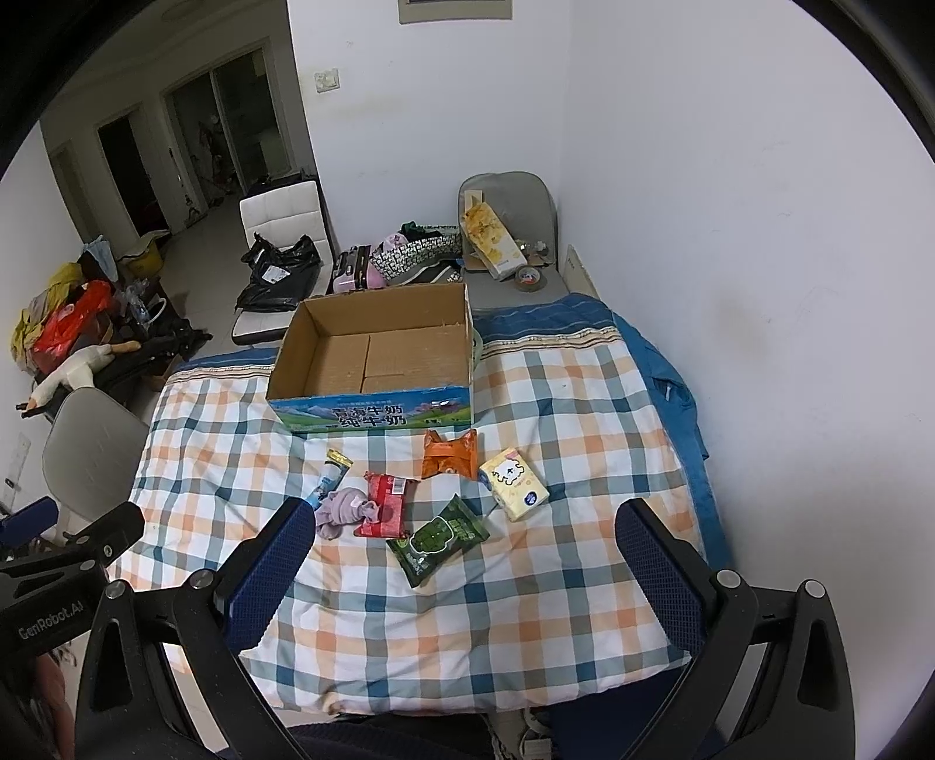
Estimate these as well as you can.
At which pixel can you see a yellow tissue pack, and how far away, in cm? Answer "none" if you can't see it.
x=515, y=483, 51.5 centimetres
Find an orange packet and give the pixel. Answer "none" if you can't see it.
x=449, y=453
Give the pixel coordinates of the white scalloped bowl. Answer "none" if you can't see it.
none
